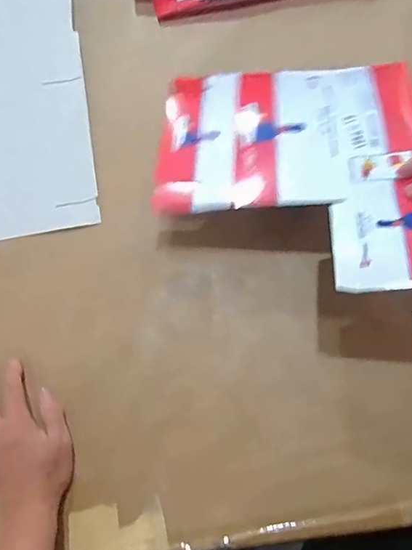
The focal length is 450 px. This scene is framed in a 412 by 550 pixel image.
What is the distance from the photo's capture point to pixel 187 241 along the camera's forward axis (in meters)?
0.53

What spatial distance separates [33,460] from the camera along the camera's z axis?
1.384 ft

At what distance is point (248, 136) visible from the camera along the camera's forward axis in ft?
1.73

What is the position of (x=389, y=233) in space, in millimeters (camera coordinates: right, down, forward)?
(170, -36, 414)

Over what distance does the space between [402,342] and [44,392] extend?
1.273ft

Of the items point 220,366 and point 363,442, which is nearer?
point 363,442

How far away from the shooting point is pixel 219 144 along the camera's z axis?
0.53 m

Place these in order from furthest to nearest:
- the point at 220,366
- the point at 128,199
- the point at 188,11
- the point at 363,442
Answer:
the point at 188,11 → the point at 128,199 → the point at 220,366 → the point at 363,442

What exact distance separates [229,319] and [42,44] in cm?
45.3

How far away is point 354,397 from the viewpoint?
0.46 meters

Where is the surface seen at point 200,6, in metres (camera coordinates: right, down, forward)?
(-0.006, -0.373, 0.674)

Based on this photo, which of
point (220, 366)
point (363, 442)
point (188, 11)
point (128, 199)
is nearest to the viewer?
point (363, 442)

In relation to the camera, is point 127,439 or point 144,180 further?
point 144,180

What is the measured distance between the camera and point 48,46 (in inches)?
25.31

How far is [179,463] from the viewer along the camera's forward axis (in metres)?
0.46

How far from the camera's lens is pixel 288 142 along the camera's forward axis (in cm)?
50.8

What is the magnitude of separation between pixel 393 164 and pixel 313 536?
387 millimetres

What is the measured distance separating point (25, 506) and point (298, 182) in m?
0.41

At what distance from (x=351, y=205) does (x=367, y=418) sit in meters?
0.22

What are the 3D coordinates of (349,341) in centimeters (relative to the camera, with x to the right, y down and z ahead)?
(15.7, 7.4, 48.2)

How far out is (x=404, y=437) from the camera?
1.407 feet

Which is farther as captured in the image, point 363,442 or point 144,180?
point 144,180

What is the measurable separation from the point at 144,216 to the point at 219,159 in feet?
0.36
